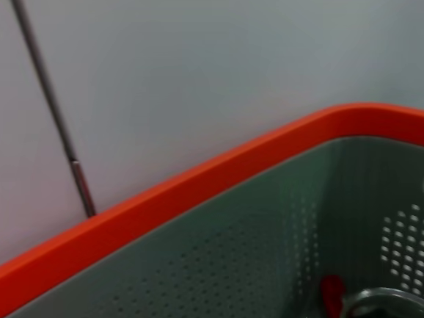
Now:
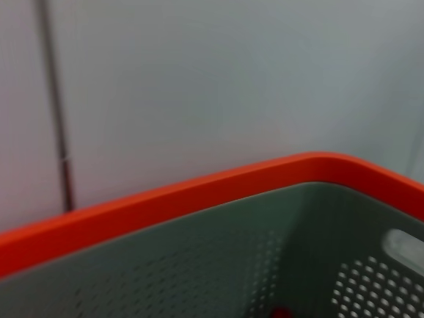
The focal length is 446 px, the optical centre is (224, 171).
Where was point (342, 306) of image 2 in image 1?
[393, 262]
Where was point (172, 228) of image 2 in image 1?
[198, 214]
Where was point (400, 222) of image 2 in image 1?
out of view
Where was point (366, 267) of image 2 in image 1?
[411, 217]
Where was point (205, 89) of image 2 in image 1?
[204, 62]
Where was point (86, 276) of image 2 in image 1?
[121, 277]
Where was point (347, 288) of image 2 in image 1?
[395, 243]
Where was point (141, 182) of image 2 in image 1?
[158, 172]
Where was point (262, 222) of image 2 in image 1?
[291, 191]
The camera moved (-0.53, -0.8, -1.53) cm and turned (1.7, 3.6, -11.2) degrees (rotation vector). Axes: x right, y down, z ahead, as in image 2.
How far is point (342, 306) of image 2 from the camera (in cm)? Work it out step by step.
Same point in image 1: (393, 262)
Lens distortion: small
Corrected for the turn = (393, 262) rotated by (-1.7, -3.6, 11.2) degrees = (341, 302)
Disparity in y = 302 - 306 = -4 px, too small to triangulate
Estimated depth: about 39.9 cm
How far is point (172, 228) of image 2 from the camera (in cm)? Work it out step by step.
Same point in image 1: (198, 214)
Lens distortion: small
Corrected for the turn = (198, 214) rotated by (-1.7, -3.6, 11.2) degrees = (161, 219)
Disparity in x = 161 - 172 = -11 px
Pixels from centre = 161 - 224 = -63 px
Depth = (focal length * move right - pixels from centre * move ahead) / disparity = (446 * (-0.53) - (-63) * (-1.53)) / (-11) = (-236.38 - 96.39) / (-11) = -332.77 / (-11) = 30.3 cm
